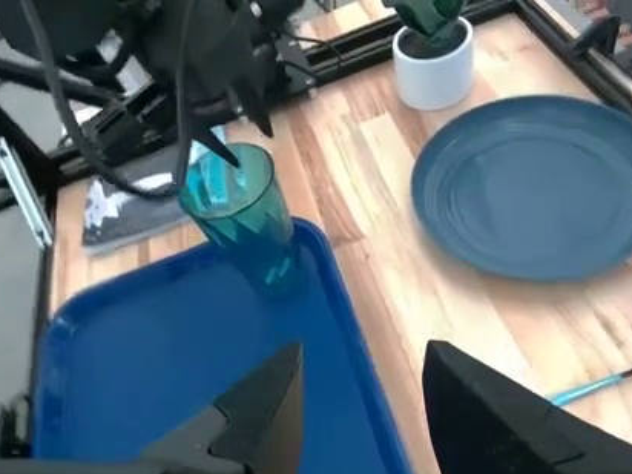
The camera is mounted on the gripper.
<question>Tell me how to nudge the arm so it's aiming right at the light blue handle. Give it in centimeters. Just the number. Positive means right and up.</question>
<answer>21.9, -18.0</answer>
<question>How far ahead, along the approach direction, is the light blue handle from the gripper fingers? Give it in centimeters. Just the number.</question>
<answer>27.0</answer>
